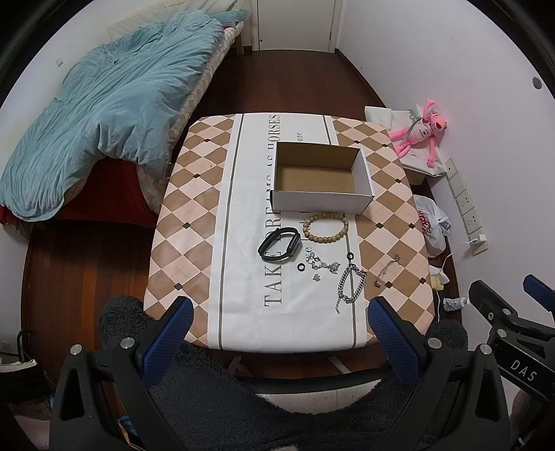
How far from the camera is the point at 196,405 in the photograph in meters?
0.222

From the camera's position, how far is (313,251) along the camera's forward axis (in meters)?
0.377

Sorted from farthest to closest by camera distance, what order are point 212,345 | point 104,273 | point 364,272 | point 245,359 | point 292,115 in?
point 104,273
point 245,359
point 292,115
point 364,272
point 212,345

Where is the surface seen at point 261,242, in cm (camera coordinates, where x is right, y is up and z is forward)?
(-3.1, -1.2, 38.1)

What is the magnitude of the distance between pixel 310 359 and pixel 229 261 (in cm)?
54.8

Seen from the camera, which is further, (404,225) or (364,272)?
(404,225)

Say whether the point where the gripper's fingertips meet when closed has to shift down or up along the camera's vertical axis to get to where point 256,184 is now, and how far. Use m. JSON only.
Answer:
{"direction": "up", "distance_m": 0.140}

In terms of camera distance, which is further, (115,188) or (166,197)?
(115,188)

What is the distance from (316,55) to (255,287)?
2.528 metres

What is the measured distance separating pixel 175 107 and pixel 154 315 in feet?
1.854

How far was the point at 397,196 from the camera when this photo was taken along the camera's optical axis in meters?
0.427

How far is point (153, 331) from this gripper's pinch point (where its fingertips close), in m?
0.079

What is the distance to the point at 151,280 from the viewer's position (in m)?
0.344

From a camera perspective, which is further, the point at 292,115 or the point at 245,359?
the point at 245,359

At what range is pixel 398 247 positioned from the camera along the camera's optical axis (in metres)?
0.380

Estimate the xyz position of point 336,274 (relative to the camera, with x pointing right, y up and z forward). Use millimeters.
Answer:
(102, -68, 360)

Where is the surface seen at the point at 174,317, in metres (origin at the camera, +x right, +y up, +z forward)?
(-0.050, -0.039, 0.087)

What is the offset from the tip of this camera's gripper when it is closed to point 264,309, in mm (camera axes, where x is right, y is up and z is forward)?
(-23, -88, 206)

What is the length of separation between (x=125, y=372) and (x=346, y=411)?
0.360 metres

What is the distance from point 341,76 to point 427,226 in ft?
5.330

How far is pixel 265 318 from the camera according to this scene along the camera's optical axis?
33.1 centimetres

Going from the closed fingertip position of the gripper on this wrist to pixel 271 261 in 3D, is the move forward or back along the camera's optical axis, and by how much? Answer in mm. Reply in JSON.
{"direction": "forward", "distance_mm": 237}

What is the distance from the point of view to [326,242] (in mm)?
380

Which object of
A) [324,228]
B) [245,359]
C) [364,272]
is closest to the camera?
[364,272]

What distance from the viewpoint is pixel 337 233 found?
1.280 feet

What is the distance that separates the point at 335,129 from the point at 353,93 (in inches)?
51.29

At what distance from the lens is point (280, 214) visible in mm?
404
